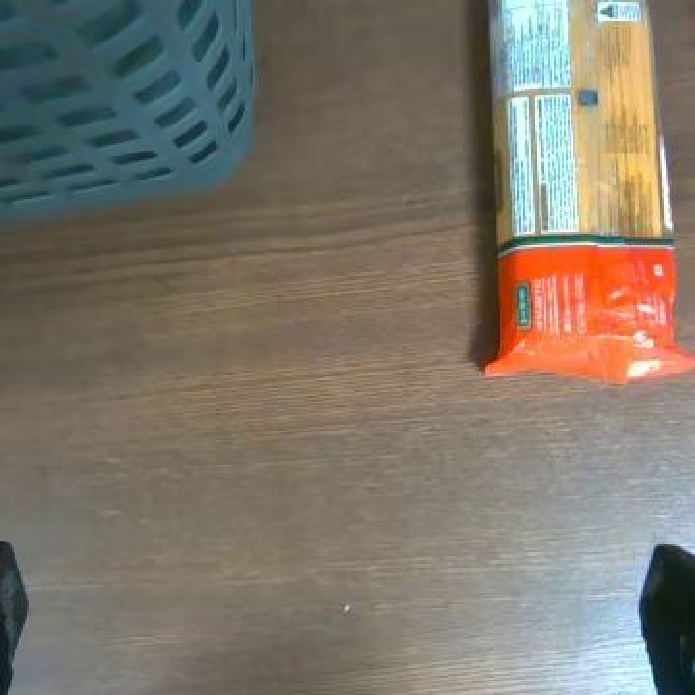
fingertips to the orange snack pack seen at (585, 230): 0.263 metres.
